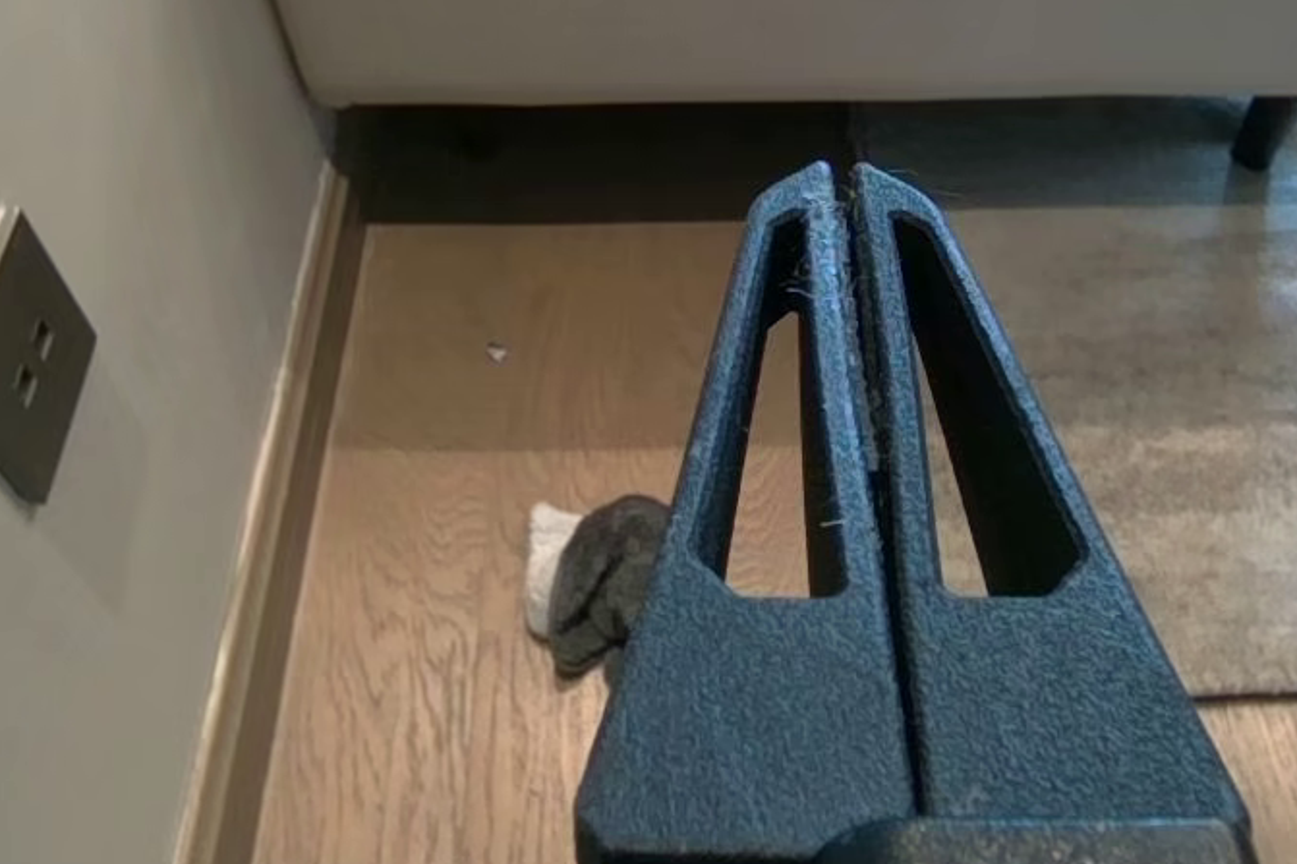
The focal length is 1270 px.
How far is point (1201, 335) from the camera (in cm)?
94.9
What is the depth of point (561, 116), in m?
1.085
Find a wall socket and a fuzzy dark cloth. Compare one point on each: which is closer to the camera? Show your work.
Wall socket: at (14, 343), depth ≈ 47.4 cm
Fuzzy dark cloth: at (607, 561), depth ≈ 76.2 cm
Compare the depths: 47.4 < 76.2
Closer: wall socket
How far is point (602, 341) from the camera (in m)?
0.940
